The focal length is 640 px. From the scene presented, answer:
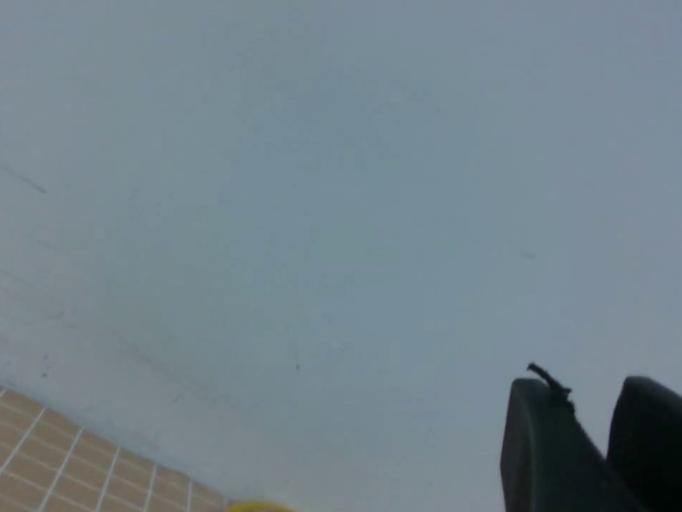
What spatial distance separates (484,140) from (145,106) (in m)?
0.317

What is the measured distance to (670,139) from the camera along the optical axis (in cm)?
63.5

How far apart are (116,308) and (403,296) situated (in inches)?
11.70

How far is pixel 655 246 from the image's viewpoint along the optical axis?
0.679 meters

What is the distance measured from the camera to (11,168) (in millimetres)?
592

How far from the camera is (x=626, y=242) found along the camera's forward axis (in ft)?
2.212

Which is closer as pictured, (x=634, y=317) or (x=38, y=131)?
(x=38, y=131)

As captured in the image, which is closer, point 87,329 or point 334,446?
point 87,329

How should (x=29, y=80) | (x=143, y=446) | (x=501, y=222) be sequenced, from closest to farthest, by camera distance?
(x=29, y=80) → (x=501, y=222) → (x=143, y=446)

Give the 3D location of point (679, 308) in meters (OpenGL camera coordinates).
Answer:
(0.371, -0.058, -0.710)

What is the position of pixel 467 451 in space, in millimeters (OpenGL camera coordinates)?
(151, -233, -764)

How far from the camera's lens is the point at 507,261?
0.671m

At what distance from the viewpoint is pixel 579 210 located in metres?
0.656

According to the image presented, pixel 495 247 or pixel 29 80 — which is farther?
pixel 495 247

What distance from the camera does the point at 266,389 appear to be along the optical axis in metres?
0.706

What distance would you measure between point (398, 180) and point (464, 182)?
6.6 cm

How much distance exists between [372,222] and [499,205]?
0.128m

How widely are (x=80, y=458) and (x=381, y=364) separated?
0.332 metres

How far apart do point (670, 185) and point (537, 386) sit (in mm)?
629

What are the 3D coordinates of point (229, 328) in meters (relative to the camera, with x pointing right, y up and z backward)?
(-0.117, -0.077, -0.673)

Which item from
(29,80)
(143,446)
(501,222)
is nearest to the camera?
(29,80)

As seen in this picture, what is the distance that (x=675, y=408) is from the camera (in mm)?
102

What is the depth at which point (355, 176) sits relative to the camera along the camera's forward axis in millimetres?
621
